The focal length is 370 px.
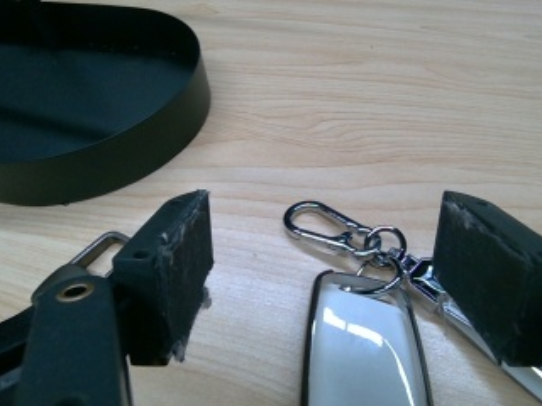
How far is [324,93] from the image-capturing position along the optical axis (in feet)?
0.761

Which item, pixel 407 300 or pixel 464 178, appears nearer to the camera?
pixel 407 300

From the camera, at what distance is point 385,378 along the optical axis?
11.1cm

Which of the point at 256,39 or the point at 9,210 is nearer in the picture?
the point at 9,210

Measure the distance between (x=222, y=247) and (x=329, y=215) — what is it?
0.164ft

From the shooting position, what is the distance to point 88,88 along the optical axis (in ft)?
0.823

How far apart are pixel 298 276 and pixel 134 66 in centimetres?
20.1

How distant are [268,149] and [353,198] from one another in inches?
2.21

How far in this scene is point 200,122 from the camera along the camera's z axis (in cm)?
21.6

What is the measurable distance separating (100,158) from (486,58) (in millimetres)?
252

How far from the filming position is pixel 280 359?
130 mm

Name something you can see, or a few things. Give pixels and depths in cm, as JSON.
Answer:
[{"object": "glossy silver key fob", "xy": [363, 339], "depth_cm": 11.8}]

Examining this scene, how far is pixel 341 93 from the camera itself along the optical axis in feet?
0.757

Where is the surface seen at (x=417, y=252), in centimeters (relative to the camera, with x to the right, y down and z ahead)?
(6.2, 2.1, 15.2)

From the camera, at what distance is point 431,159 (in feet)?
0.613

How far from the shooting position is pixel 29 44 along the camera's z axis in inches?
11.54

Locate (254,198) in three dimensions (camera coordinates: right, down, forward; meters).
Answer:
(-0.007, -0.002, 0.180)
